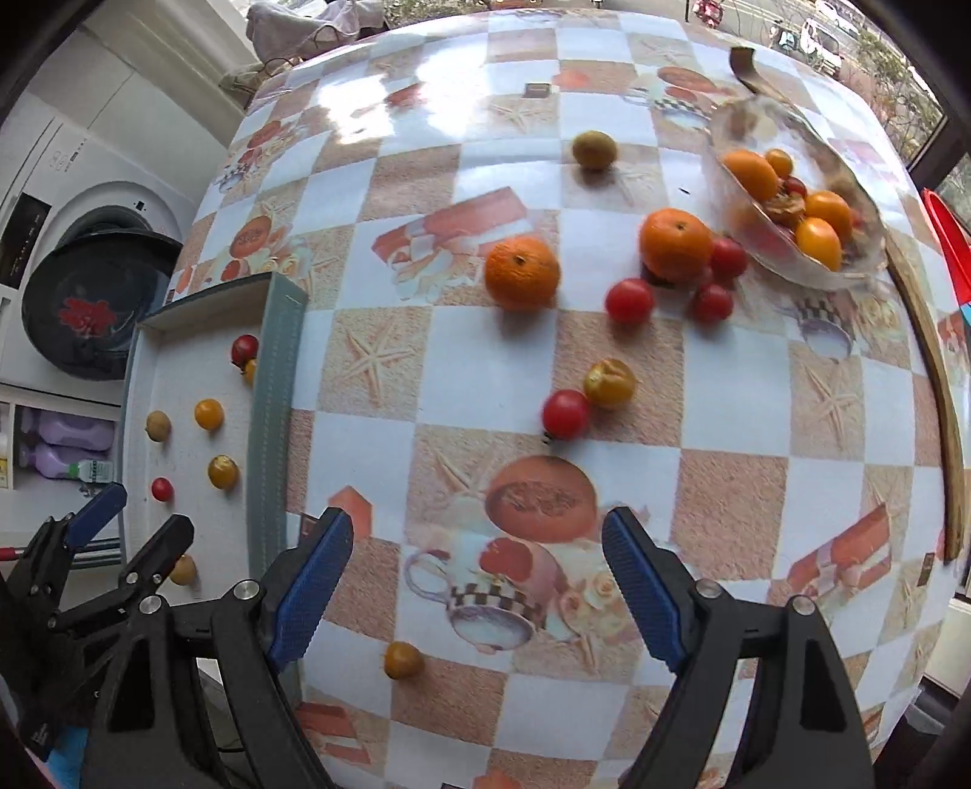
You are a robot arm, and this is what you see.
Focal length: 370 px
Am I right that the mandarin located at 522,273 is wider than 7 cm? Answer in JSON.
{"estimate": false}
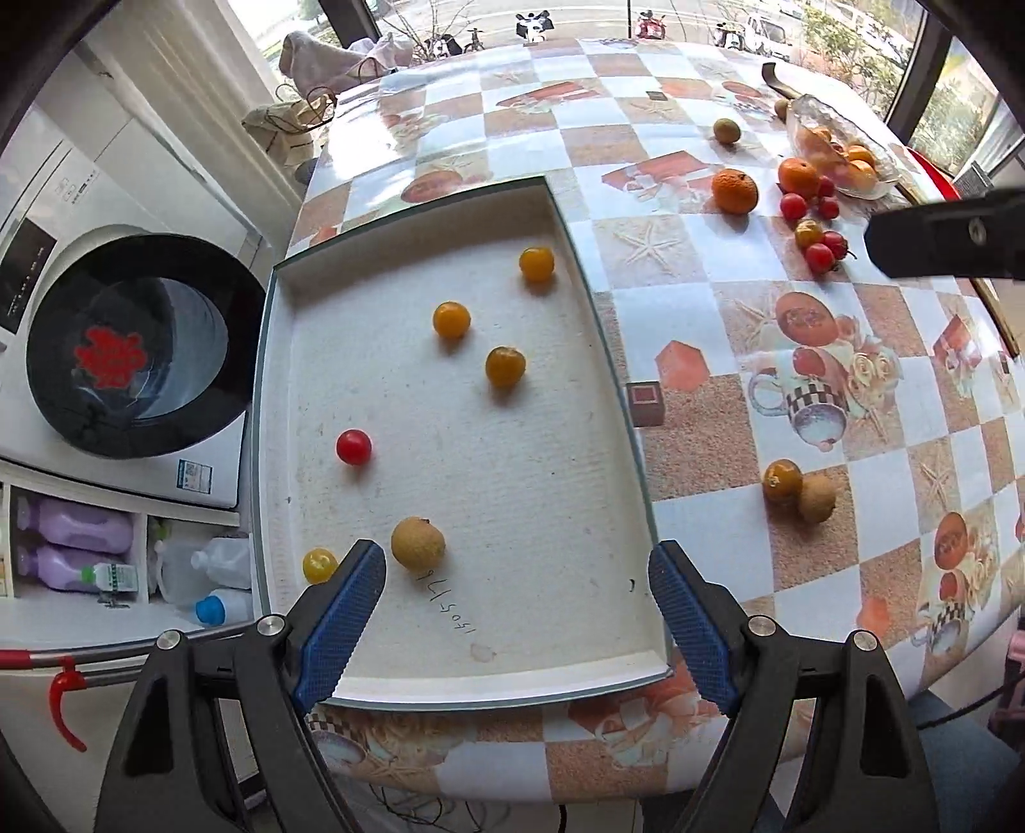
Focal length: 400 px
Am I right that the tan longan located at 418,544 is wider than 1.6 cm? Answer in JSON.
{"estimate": true}
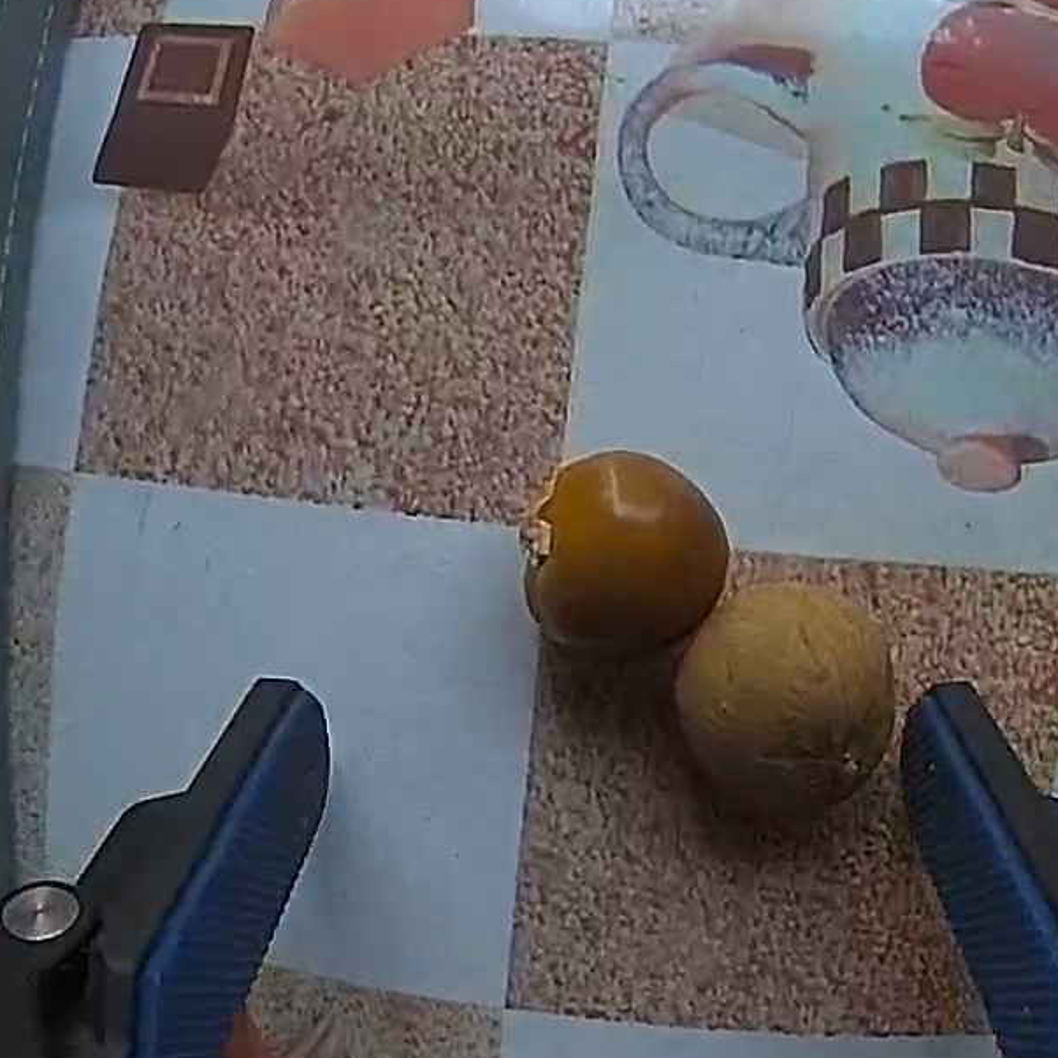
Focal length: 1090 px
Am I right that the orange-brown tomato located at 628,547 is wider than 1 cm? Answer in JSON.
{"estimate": true}
